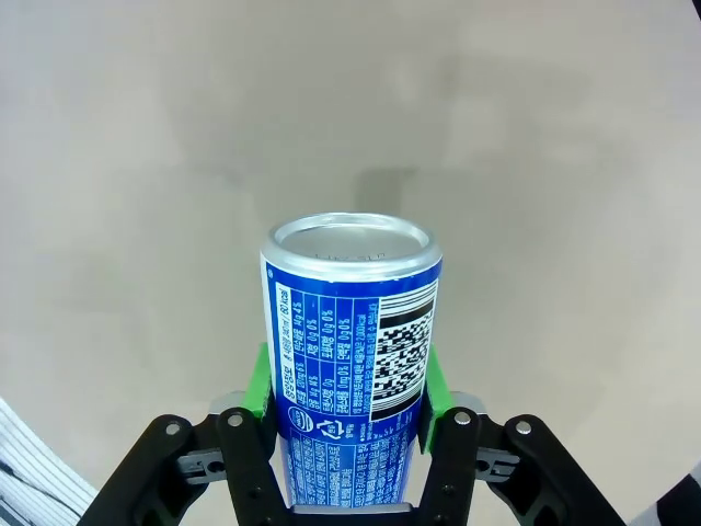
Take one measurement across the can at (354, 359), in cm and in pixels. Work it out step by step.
True span: about 4.4 cm
Opposite edges: (271, 359), (426, 359)
Span in pixels = 426 - 271 = 155 px
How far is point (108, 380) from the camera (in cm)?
21.5
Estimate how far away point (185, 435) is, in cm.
9.2
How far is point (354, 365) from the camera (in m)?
0.10
